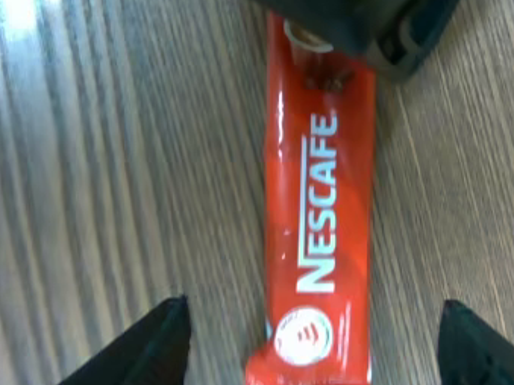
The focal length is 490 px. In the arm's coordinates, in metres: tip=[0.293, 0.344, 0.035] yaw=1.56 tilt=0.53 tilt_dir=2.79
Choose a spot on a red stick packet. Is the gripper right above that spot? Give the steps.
Red stick packet: pixel (310, 366)
Where the gripper would land: (288, 283)
Offset right in the image ≈ 0.005 m
Offset up in the image ≈ -0.021 m
Image right, in the arm's axes = (cos(yaw), sin(yaw)) = (cos(1.56), sin(1.56)) = (0.011, 1.000)
Image up, in the arm's axes = (-sin(yaw), cos(yaw)) = (-1.000, 0.011)
Move = offset right · image right + offset up · image up = 0.005 · (0.011, 1.000) + (-0.021) · (-1.000, 0.011) = (0.021, 0.005) m
Target = tip + move = (0.293, 0.344) + (0.021, 0.005) = (0.314, 0.349) m
Length of the move = √(0.021² + 0.005²) = 0.022 m
Lined up (within 0.02 m)? 0.022 ≥ 0.02, so no
